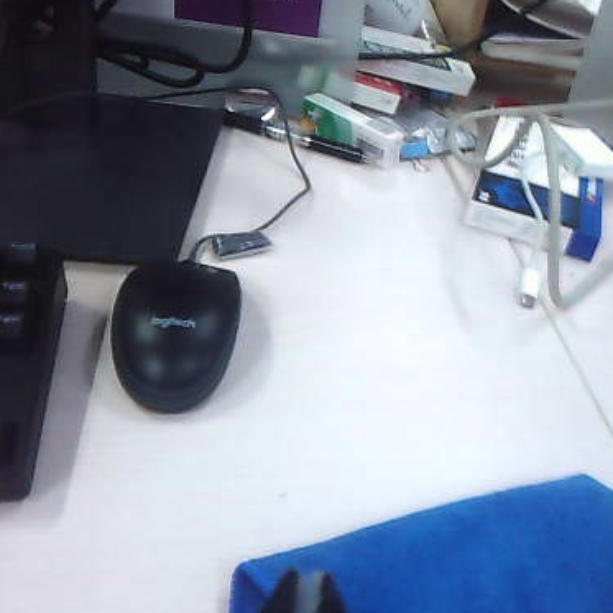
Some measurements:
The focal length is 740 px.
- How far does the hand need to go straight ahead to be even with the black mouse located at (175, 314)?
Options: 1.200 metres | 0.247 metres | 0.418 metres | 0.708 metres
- 0.247 metres
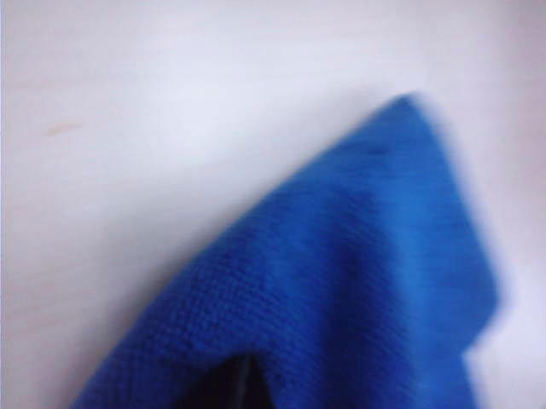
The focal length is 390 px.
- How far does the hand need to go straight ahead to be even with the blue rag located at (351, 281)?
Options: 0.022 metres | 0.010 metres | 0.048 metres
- 0.048 metres
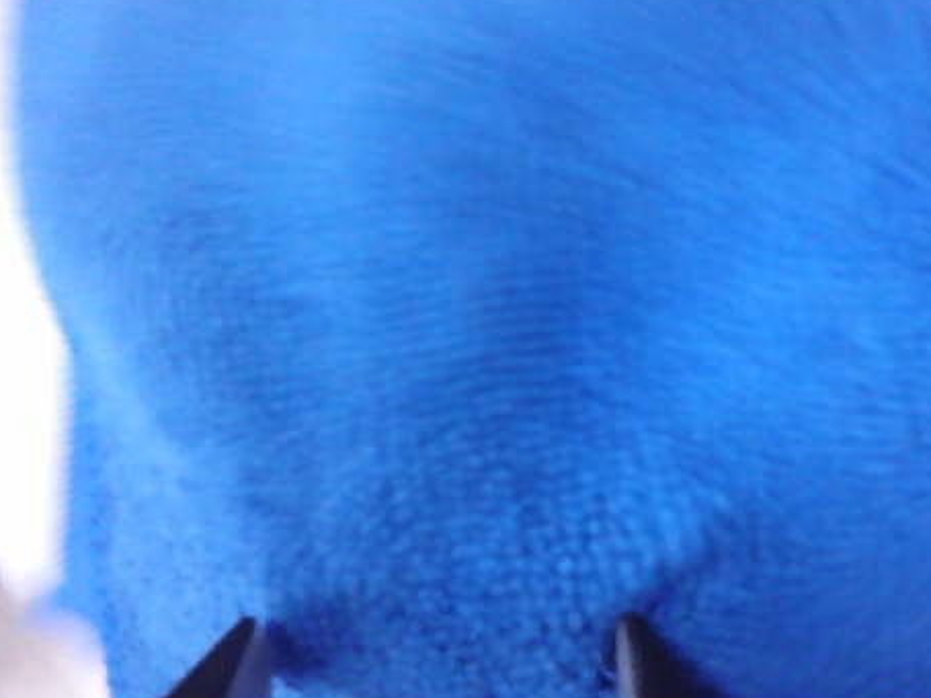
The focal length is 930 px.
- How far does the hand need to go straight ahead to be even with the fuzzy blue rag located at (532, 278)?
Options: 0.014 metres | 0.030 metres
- 0.030 metres
